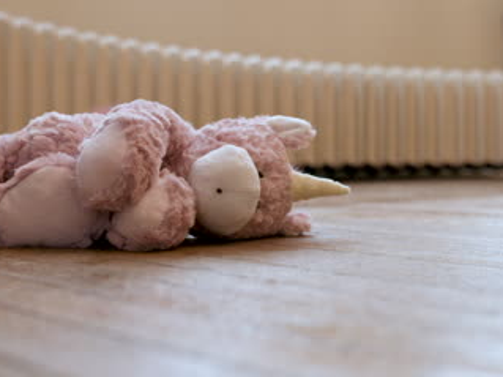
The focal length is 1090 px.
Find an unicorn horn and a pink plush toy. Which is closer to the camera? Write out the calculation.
Unicorn horn: pixel (314, 186), depth ≈ 88.1 cm
Pink plush toy: pixel (120, 182), depth ≈ 75.7 cm
Depths: 75.7 < 88.1
Closer to the camera: pink plush toy
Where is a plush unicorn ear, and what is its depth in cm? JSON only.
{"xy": [292, 131], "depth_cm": 88.1}
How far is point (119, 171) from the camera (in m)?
0.755
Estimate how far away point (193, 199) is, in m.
0.804
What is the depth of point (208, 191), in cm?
81.0
